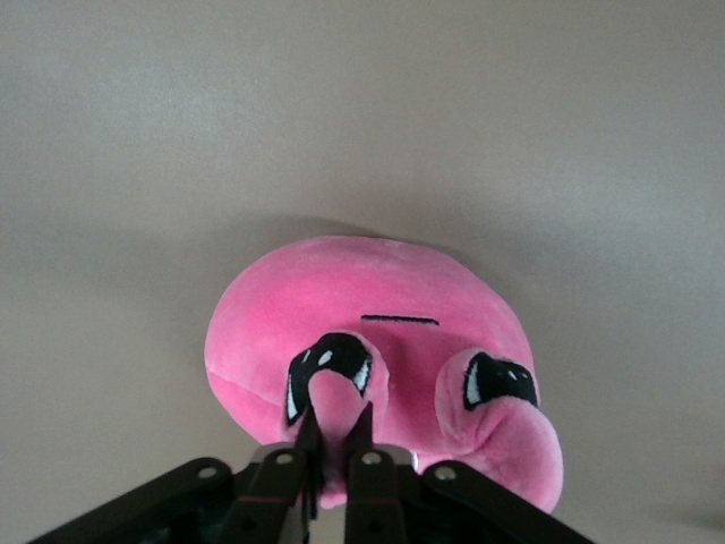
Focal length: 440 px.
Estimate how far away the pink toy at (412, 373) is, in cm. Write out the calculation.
True size ≈ 14.5 cm
Endpoints: (207, 370), (533, 375)
Size in the image = √((533 − 207)² + (375 − 370)²) = 326 px
Distance = focal length × true size ÷ size in the image = 440 × 14.5 ÷ 326 = 19.6 cm
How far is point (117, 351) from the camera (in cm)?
31.9
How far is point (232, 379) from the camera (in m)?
0.199
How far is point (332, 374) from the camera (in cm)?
15.1
